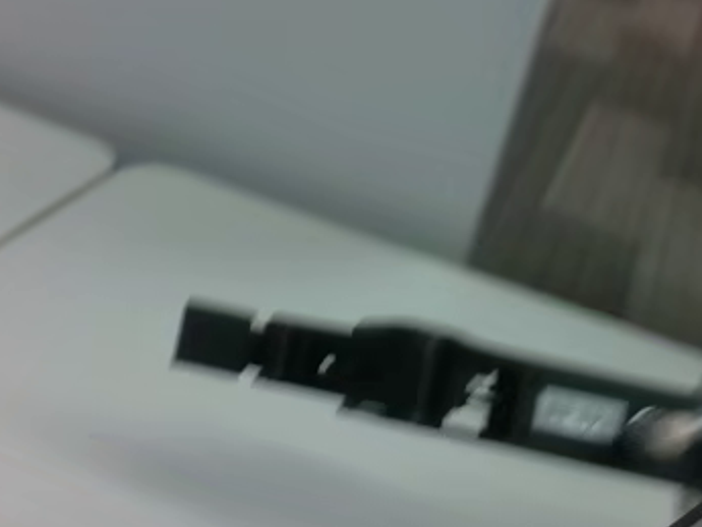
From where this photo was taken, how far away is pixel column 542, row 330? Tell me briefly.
About 25.5 inches.
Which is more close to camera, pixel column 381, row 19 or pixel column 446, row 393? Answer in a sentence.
It looks like pixel column 446, row 393 is nearer.
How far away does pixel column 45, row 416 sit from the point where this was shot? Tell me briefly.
Looks like 19.2 inches.
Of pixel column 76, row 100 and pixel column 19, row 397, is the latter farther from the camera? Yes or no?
no
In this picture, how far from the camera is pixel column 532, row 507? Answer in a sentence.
It's about 20.0 inches away.
